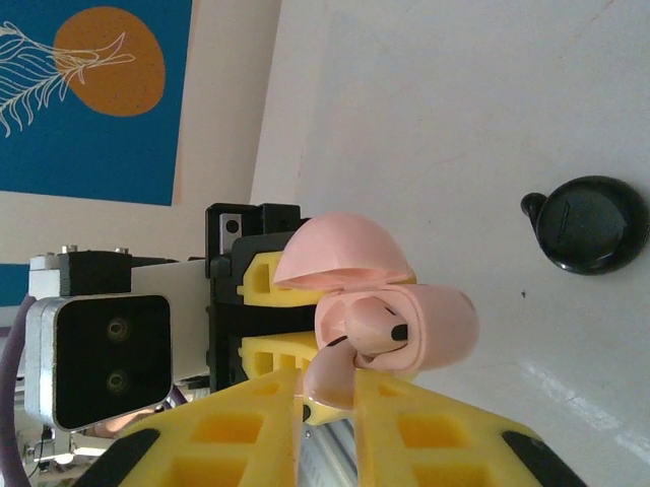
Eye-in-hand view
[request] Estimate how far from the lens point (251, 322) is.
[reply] Looking through the camera, point (251, 322) is about 6.5 in away.
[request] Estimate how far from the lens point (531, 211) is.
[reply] Looking through the camera, point (531, 211) is about 8.8 in away.
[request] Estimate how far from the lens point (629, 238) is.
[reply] Looking through the camera, point (629, 238) is about 6.9 in away.
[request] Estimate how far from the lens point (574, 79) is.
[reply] Looking through the camera, point (574, 79) is about 8.6 in away.
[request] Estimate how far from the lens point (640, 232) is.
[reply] Looking through the camera, point (640, 232) is about 6.9 in away.
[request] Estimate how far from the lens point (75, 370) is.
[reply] Looking through the camera, point (75, 370) is about 4.9 in away.
